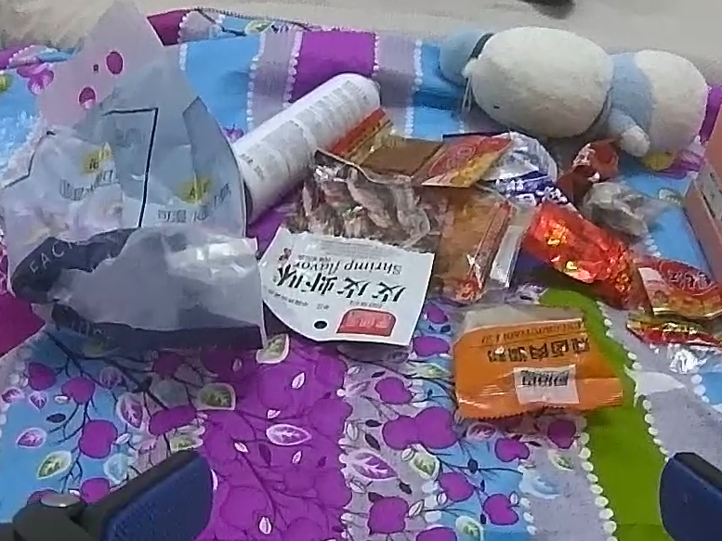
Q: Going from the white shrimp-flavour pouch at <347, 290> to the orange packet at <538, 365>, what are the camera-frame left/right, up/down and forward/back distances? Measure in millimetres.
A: right: 117 mm; down: 43 mm; back: 57 mm
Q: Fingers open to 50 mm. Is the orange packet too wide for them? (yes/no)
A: yes
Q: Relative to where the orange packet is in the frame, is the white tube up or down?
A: up
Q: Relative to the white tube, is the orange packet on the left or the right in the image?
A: right
